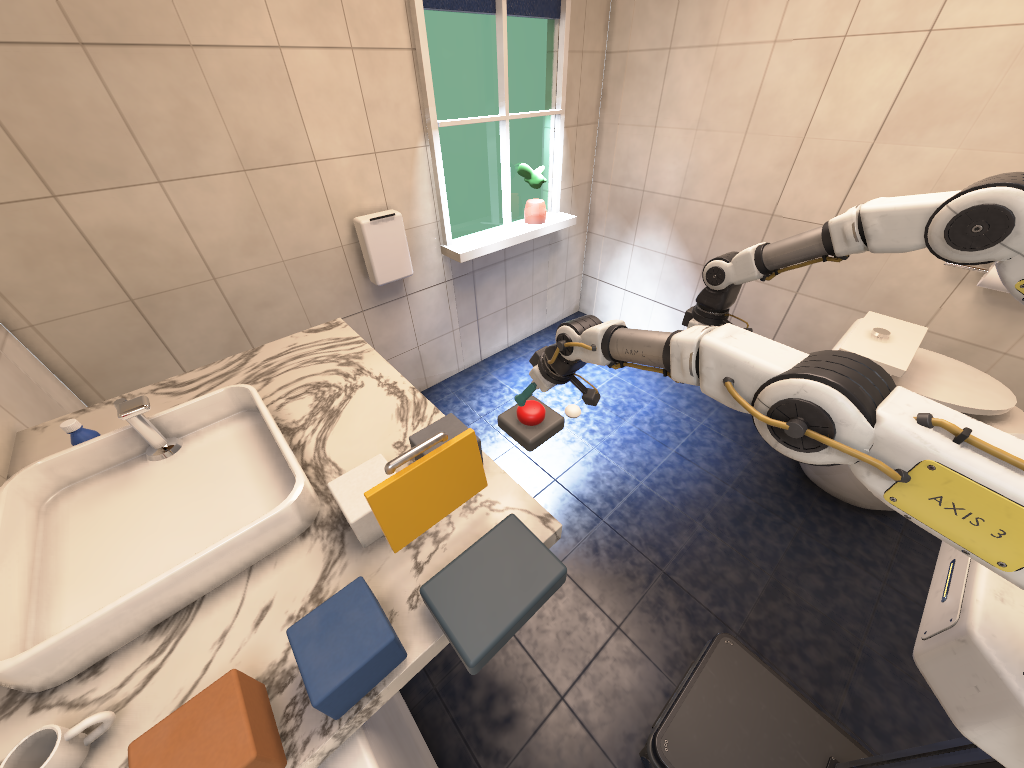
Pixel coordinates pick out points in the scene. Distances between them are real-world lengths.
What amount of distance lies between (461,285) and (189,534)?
1.772m

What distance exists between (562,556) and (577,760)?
605 mm

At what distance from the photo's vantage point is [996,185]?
405mm

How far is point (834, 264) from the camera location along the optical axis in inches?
69.44

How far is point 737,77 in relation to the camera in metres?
1.731

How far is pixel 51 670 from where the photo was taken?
514mm

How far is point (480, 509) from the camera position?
73.6 cm

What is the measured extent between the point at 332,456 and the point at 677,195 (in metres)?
2.283

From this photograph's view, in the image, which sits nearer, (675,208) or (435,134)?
(435,134)

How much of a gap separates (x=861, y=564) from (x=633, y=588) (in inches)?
37.36

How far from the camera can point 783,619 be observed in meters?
1.364

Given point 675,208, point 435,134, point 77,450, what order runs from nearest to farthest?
point 77,450 < point 435,134 < point 675,208

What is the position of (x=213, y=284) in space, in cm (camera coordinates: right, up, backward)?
(-114.5, 38.2, -142.1)

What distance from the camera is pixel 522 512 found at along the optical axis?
0.729 meters

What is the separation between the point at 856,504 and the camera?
168.4cm

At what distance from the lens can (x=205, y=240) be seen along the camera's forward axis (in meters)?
1.345

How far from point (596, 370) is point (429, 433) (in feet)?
6.291

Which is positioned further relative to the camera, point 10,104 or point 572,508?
point 572,508

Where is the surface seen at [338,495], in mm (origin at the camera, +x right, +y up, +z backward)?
(-311, -200, -664)

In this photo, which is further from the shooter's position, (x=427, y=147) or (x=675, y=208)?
(x=675, y=208)

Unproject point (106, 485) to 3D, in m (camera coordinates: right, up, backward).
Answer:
(-0.863, -0.216, -0.789)

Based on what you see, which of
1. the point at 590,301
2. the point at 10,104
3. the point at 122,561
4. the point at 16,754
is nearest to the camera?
the point at 16,754

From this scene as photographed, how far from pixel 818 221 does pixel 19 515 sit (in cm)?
276.7
